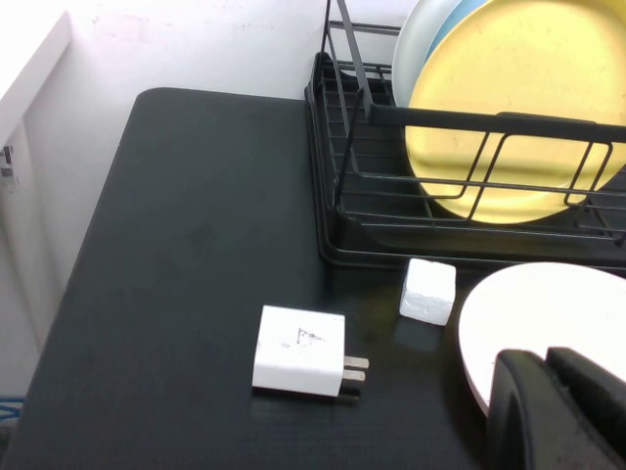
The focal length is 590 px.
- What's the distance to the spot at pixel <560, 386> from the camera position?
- approx. 94 millimetres
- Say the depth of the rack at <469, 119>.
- approx. 394 millimetres
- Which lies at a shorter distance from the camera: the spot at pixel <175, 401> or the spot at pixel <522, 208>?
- the spot at pixel <175, 401>
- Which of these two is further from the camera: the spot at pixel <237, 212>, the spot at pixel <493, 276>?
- the spot at pixel <237, 212>
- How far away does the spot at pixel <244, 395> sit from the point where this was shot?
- approx. 358 millimetres
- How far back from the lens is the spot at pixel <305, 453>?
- approx. 332 millimetres
